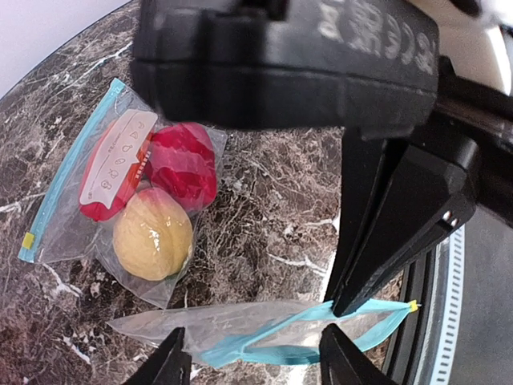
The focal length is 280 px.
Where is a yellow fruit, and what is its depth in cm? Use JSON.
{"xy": [152, 237], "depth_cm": 21.1}
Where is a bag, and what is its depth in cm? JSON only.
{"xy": [134, 180], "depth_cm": 22.1}
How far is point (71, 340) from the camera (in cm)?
21.3
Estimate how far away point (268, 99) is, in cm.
2.8
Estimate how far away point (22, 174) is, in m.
0.282
